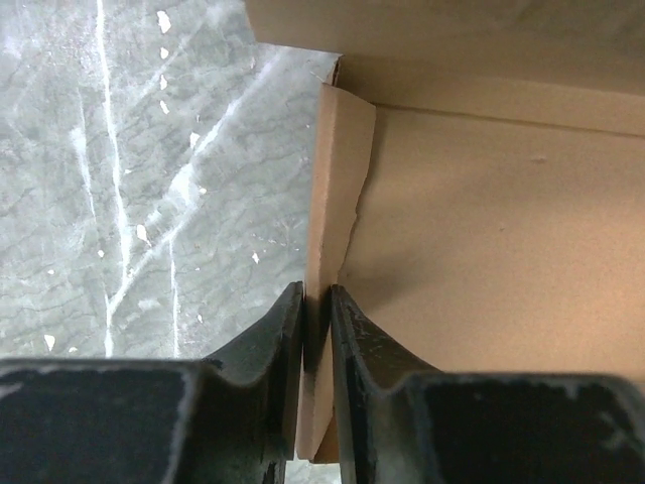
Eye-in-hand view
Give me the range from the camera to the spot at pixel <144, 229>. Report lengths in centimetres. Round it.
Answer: 17 centimetres
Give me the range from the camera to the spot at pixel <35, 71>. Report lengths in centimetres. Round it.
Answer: 15 centimetres
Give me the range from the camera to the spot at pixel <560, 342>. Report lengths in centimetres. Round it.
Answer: 18 centimetres
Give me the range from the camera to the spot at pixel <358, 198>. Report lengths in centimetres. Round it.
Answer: 16 centimetres
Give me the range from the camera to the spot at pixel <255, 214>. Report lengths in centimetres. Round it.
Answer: 17 centimetres
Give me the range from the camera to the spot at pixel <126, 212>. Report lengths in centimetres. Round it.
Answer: 16 centimetres
